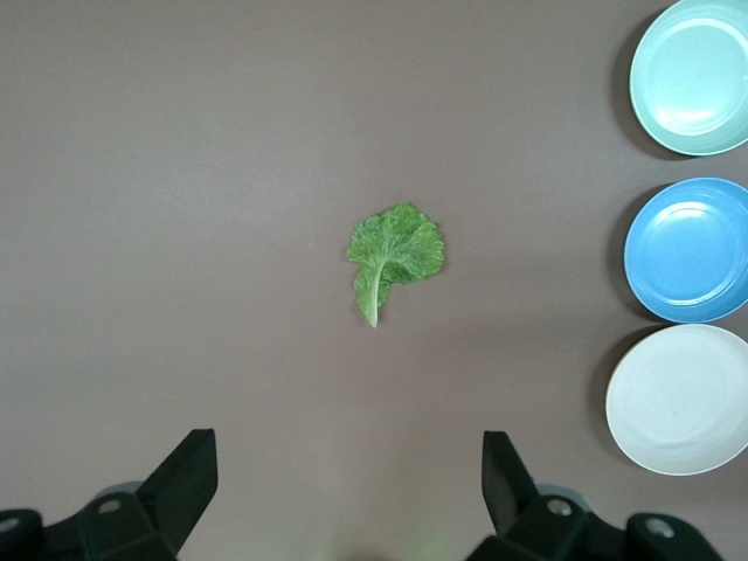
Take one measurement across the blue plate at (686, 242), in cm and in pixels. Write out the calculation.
Actual span ≈ 19.3 cm
Edge pixels: (686, 180), (686, 321)
Span in pixels = 321 - 180 = 141 px
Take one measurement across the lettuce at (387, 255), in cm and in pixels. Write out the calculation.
Actual span ≈ 13.8 cm
Edge pixels: (354, 286), (428, 220)
Span in pixels = sqrt((428 - 354)^2 + (286 - 220)^2) = 99 px
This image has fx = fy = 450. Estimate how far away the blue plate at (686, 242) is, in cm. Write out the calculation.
Depth = focal length * actual span / span in pixels = 450 * 19.3 / 141 = 61.6 cm
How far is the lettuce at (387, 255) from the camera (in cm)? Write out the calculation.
Depth = focal length * actual span / span in pixels = 450 * 13.8 / 99 = 62.7 cm
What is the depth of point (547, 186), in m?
0.621
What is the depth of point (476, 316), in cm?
64.8
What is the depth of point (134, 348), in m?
0.662
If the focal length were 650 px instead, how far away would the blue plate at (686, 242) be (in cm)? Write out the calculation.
Depth = focal length * actual span / span in pixels = 650 * 19.3 / 141 = 89.0 cm
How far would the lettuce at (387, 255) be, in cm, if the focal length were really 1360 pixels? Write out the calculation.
Depth = focal length * actual span / span in pixels = 1360 * 13.8 / 99 = 189.6 cm
